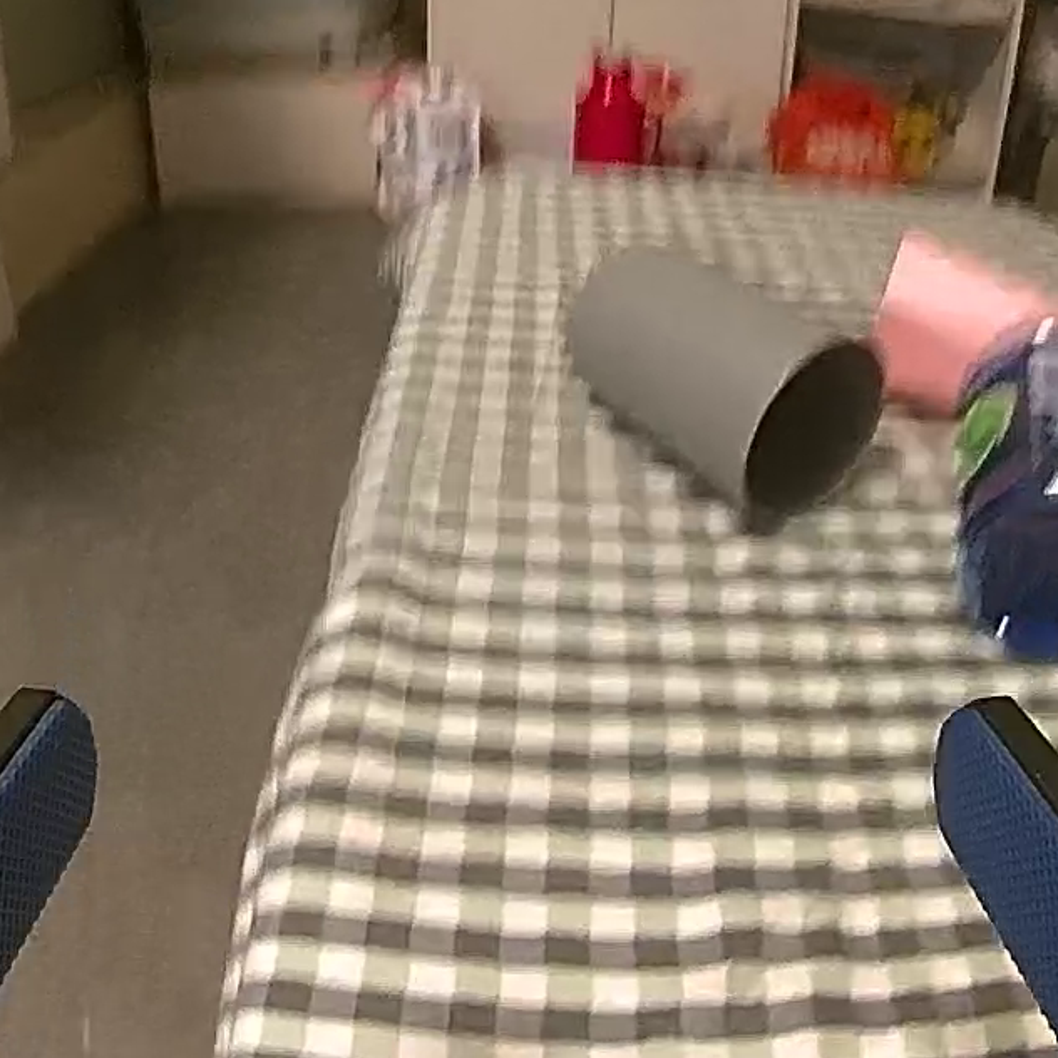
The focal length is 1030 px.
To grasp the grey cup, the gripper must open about 6.8 centimeters.
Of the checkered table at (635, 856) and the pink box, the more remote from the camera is the pink box.
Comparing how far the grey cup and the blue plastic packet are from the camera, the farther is the grey cup.
